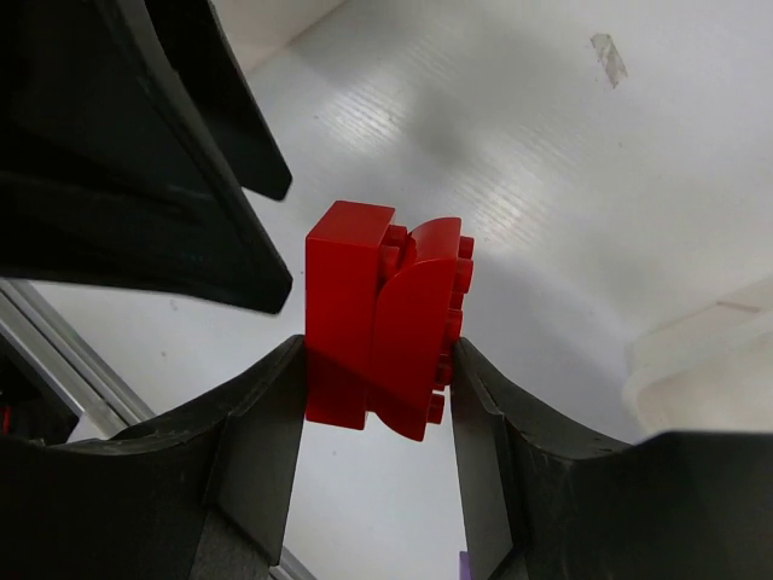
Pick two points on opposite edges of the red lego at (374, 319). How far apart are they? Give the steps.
True size: about 4.2 cm
Edges: (307, 309), (459, 332)
Size in the image = sqrt((459 - 307)^2 + (332 - 309)^2) = 154 px
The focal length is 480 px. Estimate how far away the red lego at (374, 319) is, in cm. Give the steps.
Depth = focal length * true size / size in the image = 480 * 4.2 / 154 = 13.1 cm
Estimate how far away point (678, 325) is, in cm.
25.5
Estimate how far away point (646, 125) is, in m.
0.257
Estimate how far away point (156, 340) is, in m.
0.370
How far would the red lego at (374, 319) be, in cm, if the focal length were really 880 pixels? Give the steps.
Depth = focal length * true size / size in the image = 880 * 4.2 / 154 = 24.0 cm
